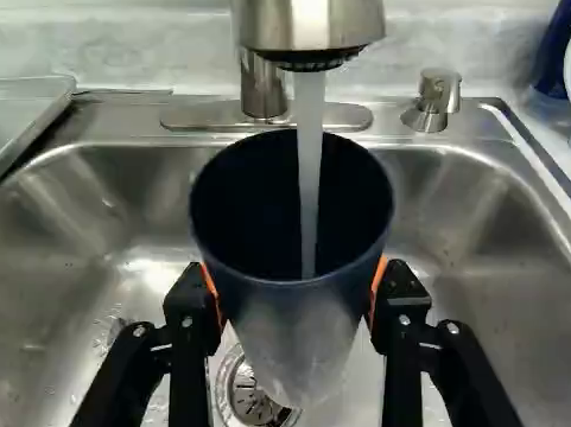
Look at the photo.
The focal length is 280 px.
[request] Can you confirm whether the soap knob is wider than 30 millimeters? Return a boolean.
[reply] True
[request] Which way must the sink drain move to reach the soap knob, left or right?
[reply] Right.
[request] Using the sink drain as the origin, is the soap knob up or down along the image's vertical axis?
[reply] Up.
